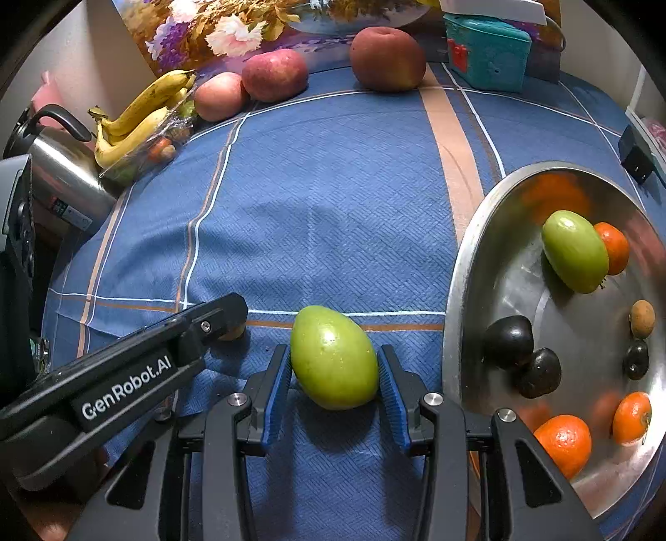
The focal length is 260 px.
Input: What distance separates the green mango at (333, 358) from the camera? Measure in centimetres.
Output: 10.0
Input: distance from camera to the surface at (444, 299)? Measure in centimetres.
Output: 12.6
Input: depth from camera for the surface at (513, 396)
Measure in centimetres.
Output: 10.1
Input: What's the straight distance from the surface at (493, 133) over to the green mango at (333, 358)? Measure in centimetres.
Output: 20.2
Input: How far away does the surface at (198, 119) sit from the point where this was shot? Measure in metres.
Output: 0.252
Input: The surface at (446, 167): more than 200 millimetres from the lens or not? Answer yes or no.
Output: No.
